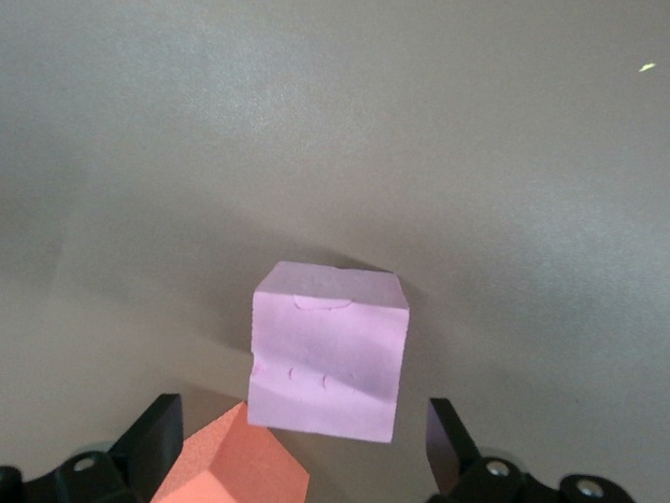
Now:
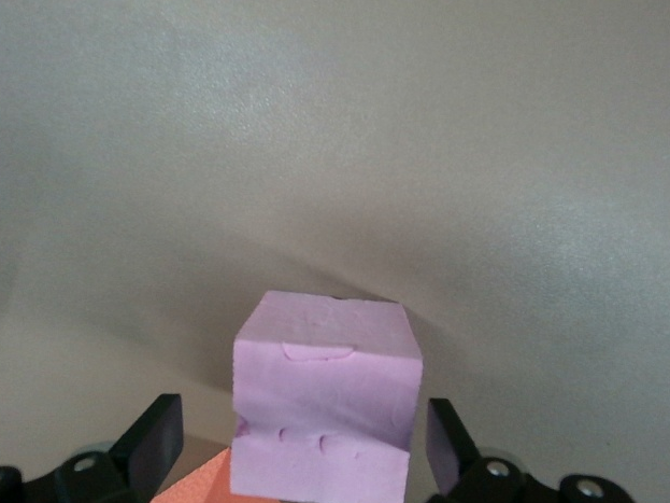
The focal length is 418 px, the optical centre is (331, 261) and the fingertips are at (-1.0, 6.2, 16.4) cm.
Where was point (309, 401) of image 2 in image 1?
[314, 345]
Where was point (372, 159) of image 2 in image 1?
[371, 147]
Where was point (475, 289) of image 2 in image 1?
[460, 261]
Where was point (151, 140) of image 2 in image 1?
[181, 129]
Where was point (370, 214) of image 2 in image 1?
[369, 195]
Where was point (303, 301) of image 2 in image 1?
[310, 268]
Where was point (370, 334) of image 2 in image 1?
[366, 292]
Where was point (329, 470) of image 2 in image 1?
[330, 404]
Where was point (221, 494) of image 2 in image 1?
[237, 434]
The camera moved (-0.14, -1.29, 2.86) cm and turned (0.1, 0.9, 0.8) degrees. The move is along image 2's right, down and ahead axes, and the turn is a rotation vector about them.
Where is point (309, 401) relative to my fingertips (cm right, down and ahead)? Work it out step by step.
In image 1: (314, 345)
Lens distortion: small
Without the rotation = (314, 345) rotated by (-0.1, -0.9, -0.8) degrees = (309, 346)
Shift in y = 346 - 401 = -55 px
Pixels from centre = 346 - 261 = 85 px
Depth = (focal length * move down - pixels from centre * move ahead) / shift = (418 * (-1.29) - 85 * 2.86) / (-55) = (-539.22 - 243.1) / (-55) = -782.32 / (-55) = 14.2 cm
Right of the camera = (x - centre x) * depth / focal length = (309 - 331) * 14.2 / 418 = -0.7 cm
Down from the camera = (y - centre y) * depth / focal length = (401 - 261) * 14.2 / 418 = 4.8 cm
Offset = (right, down, depth) - fingertips = (-0.7, 4.8, 14.2) - (-1.0, 6.2, 16.4) = (0.3, -1.4, -2.2) cm
Would closing now pinch that exact spot? maybe
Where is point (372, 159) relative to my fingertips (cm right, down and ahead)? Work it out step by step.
In image 1: (371, 147)
Lens distortion: small
Without the rotation = (371, 147) rotated by (-0.1, -0.9, -0.8) degrees = (363, 147)
Shift in y = 147 - 159 = -12 px
Pixels from centre = 147 - 261 = -114 px
Depth = (focal length * move down - pixels from centre * move ahead) / shift = (418 * (-1.29) - (-114) * 2.86) / (-12) = (-539.22 - (-326.04)) / (-12) = -213.18 / (-12) = 17.8 cm
Right of the camera = (x - centre x) * depth / focal length = (372 - 331) * 17.8 / 418 = 1.7 cm
Down from the camera = (y - centre y) * depth / focal length = (159 - 261) * 17.8 / 418 = -4.3 cm
Offset = (right, down, depth) - fingertips = (1.7, -4.3, 17.8) - (-1.0, 6.2, 16.4) = (2.7, -10.5, 1.4) cm
Would closing now pinch that exact spot? no
